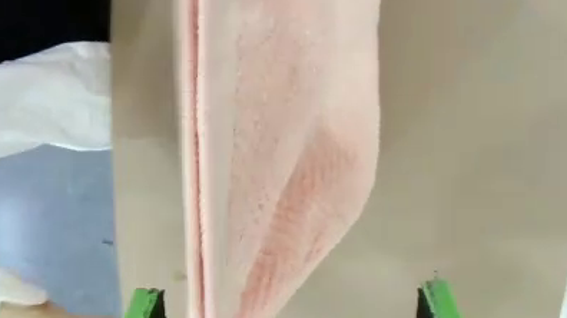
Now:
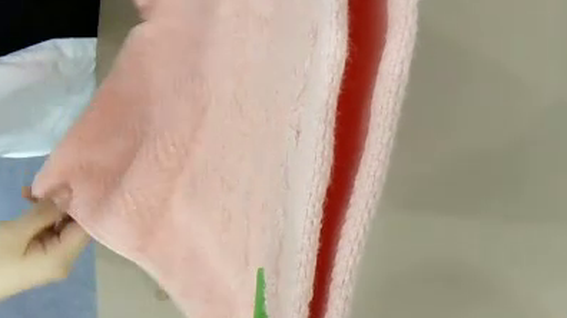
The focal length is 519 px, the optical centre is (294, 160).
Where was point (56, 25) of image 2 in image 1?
[69, 28]
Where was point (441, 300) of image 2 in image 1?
[438, 273]
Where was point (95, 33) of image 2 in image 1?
[107, 38]
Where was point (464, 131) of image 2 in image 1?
[451, 109]
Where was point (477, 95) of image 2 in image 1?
[461, 74]
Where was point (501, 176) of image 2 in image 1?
[489, 151]
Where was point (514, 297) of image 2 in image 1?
[509, 269]
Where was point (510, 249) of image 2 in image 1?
[502, 222]
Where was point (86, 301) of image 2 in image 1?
[119, 296]
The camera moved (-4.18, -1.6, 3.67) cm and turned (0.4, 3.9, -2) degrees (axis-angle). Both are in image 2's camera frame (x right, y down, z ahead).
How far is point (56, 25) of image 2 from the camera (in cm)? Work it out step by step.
Match in image 1: (69, 28)
Lens distortion: too large to triangulate
Estimated depth ≈ 52.3 cm
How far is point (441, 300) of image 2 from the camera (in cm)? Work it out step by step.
Match in image 1: (438, 273)
Lens distortion: too large to triangulate
Estimated depth ≈ 55.2 cm
